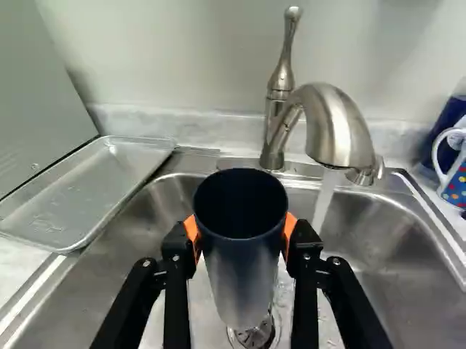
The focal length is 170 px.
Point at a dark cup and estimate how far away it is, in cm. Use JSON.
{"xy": [240, 203], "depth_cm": 17.6}
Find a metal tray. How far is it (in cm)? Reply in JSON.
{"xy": [57, 212], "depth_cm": 30.6}
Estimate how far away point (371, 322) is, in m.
0.084
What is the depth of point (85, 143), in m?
0.445
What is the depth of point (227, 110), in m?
0.437
